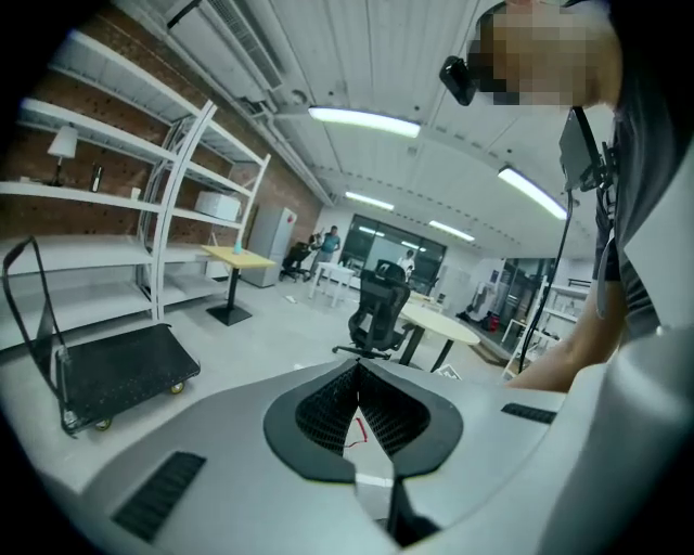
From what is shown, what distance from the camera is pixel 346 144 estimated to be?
2.499 metres

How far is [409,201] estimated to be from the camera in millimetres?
3740

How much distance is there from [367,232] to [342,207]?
1279mm

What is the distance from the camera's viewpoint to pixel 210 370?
3.054 feet

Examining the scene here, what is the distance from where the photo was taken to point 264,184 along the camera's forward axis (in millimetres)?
2741

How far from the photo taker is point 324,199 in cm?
505.2

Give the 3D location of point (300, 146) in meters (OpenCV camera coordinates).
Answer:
(-1.086, -2.856, 2.870)

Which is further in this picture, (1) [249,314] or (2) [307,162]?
(2) [307,162]

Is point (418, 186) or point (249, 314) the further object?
point (418, 186)

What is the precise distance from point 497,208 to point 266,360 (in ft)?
14.666

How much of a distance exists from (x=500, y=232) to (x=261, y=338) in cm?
543.6

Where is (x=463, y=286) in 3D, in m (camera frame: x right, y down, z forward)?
(3.884, 0.239, 5.066)

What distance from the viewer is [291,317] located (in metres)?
2.324

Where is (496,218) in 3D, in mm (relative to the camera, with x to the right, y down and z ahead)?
(3247, -1386, 2861)

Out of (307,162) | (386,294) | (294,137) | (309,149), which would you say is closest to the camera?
(386,294)

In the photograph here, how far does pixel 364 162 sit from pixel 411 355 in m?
3.524

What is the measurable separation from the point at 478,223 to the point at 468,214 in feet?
1.556

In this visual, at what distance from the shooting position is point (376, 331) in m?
1.502

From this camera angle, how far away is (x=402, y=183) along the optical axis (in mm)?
3289

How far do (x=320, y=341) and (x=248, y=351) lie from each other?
86.8cm

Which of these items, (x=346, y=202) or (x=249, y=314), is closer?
(x=249, y=314)

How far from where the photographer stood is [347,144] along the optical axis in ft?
8.186

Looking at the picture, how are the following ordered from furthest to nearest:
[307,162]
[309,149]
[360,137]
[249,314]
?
[307,162] > [309,149] > [360,137] > [249,314]
